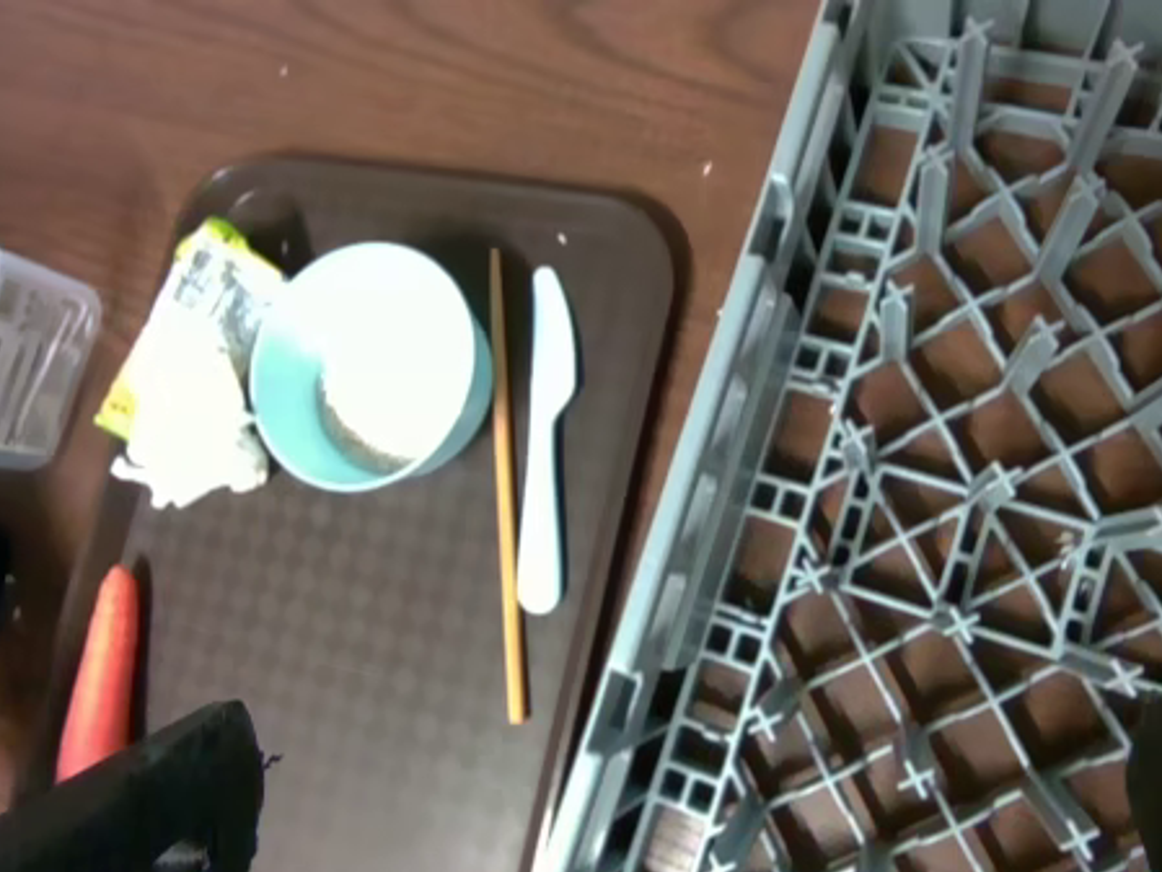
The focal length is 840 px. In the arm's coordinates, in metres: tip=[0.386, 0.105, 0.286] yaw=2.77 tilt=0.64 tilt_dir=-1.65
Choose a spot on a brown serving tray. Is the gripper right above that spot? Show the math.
Brown serving tray: pixel (322, 593)
Where the gripper would land: (842, 654)
Offset right in the picture ≈ -0.267 m
Offset up in the picture ≈ 0.027 m
Picture right, in the arm's axes = (cos(yaw), sin(yaw)) = (cos(2.77), sin(2.77)) = (-0.932, 0.363)
Picture up, in the arm's axes = (-sin(yaw), cos(yaw)) = (-0.363, -0.932)
Move = offset right · picture right + offset up · picture up = -0.267 · (-0.932, 0.363) + 0.027 · (-0.363, -0.932) = (0.239, -0.122) m
Target = tip + move = (0.386, 0.105) + (0.239, -0.122) = (0.625, -0.017) m
Distance to move = √(0.239² + (-0.122)²) = 0.268 m
Lined up (within 0.02 m)? 0.268 ≥ 0.02, so no
